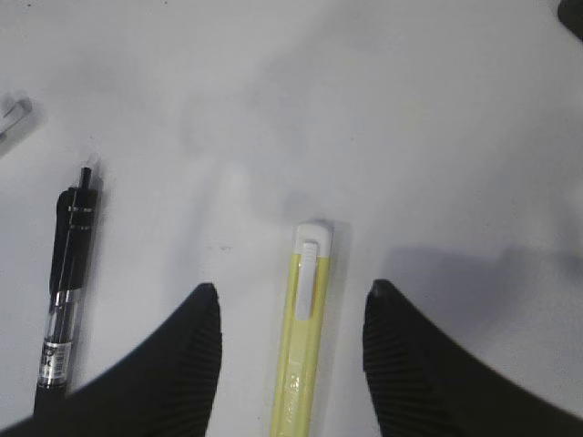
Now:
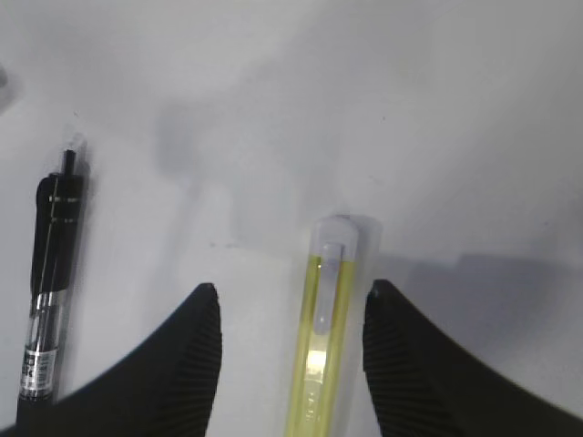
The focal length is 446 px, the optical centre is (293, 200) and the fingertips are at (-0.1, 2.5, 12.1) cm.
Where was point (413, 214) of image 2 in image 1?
[378, 217]
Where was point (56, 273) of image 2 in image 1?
[73, 274]
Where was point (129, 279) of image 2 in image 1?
[138, 278]
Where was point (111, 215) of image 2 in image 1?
[122, 223]
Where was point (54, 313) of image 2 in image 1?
[70, 309]
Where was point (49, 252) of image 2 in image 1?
[67, 255]
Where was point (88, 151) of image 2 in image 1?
[102, 169]
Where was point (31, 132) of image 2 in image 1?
[52, 153]
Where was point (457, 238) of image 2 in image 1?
[416, 236]
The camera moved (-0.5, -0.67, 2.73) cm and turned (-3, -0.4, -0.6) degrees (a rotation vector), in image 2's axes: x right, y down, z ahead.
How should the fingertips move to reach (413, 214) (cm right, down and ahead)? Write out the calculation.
In image 1: (378, 217)
Lens distortion: small
Corrected for the turn = (378, 217) rotated by (3, 0.4, 0.6) degrees = (381, 195)
Disparity in x = 381 - 413 = -32 px
Pixels from centre = 381 - 293 = 88 px
Depth = (focal length * move right - pixels from centre * move ahead) / disparity = (446 * (-0.5) - 88 * 2.73) / (-32) = (-223 - 240.24) / (-32) = -463.24 / (-32) = 14.5 cm
Right of the camera = (x - centre x) * depth / focal length = (413 - 293) * 14.5 / 446 = 3.9 cm
Down from the camera = (y - centre y) * depth / focal length = (214 - 200) * 14.5 / 446 = 0.5 cm
Offset = (right, down, depth) - fingertips = (3.9, 0.5, 14.5) - (-0.1, 2.5, 12.1) = (4.0, -2.0, 2.4) cm
Would closing now pinch that exact spot? no
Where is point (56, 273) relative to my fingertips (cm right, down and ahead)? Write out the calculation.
In image 1: (73, 274)
Lens distortion: small
Corrected for the turn = (73, 274) rotated by (3, 0.4, 0.6) degrees = (78, 248)
Disparity in y = 248 - 273 = -25 px
Pixels from centre = 248 - 200 = 48 px
Depth = (focal length * move down - pixels from centre * move ahead) / disparity = (446 * (-0.67) - 48 * 2.73) / (-25) = (-298.82 - 131.04) / (-25) = -429.86 / (-25) = 17.2 cm
Right of the camera = (x - centre x) * depth / focal length = (56 - 293) * 17.2 / 446 = -9.1 cm
Down from the camera = (y - centre y) * depth / focal length = (273 - 200) * 17.2 / 446 = 2.8 cm
Offset = (right, down, depth) - fingertips = (-9.1, 2.8, 17.2) - (-0.1, 2.5, 12.1) = (-9.0, 0.3, 5.1) cm
Would closing now pinch that exact spot? no
